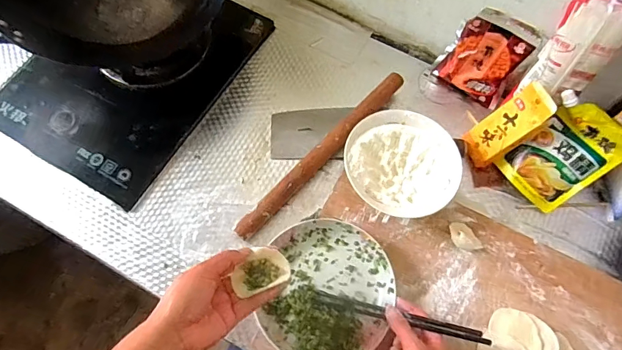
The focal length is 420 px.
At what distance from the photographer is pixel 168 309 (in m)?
0.397

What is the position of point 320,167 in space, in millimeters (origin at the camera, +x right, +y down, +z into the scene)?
(15, -12, 683)

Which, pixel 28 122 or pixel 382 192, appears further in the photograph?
pixel 28 122

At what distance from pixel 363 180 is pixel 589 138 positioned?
34.5cm

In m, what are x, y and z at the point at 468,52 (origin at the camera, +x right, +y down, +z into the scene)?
(0.264, -0.205, 0.707)

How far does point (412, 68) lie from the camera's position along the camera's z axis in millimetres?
772

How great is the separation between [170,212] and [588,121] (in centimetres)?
64.2

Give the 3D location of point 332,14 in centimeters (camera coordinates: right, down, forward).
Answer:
(4.1, -31.4, 82.7)

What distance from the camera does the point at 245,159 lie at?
27.52 inches

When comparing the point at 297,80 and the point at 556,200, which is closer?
the point at 556,200

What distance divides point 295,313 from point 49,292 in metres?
1.191

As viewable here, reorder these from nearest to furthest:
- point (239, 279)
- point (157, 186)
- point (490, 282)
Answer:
point (239, 279), point (490, 282), point (157, 186)

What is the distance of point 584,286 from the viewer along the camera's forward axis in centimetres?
61.9

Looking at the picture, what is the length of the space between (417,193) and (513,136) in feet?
0.566

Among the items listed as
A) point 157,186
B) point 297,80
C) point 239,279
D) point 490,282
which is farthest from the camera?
point 297,80

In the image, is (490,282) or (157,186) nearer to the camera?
(490,282)

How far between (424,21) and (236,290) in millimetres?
551

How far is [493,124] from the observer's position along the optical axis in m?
0.666

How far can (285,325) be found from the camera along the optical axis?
1.874ft

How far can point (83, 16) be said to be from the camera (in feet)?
2.299

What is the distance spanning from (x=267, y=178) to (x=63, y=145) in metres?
0.333

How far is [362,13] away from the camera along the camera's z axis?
2.562 ft

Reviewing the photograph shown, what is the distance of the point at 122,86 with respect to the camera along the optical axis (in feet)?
2.371
